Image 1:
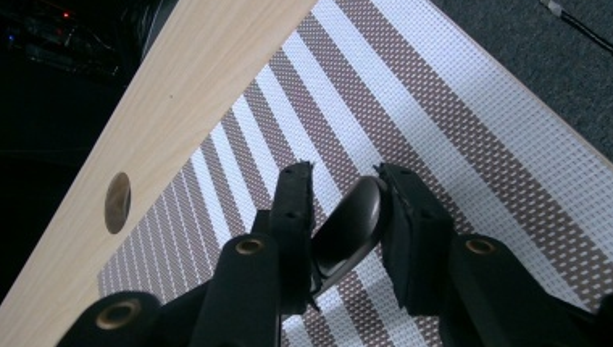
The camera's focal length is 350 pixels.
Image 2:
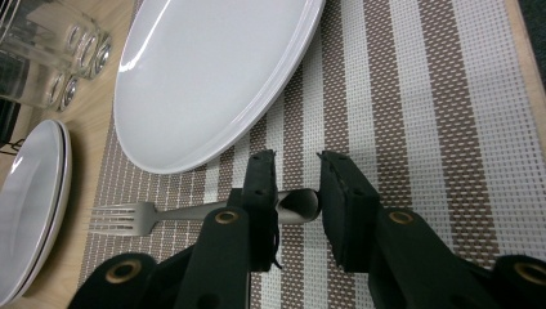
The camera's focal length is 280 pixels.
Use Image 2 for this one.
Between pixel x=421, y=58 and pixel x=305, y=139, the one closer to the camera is pixel x=421, y=58.
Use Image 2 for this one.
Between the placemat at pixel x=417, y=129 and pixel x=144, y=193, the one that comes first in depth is the placemat at pixel x=417, y=129.
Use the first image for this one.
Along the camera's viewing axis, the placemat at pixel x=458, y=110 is 0.116 meters out.
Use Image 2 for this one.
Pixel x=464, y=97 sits 0.100 meters from the camera.
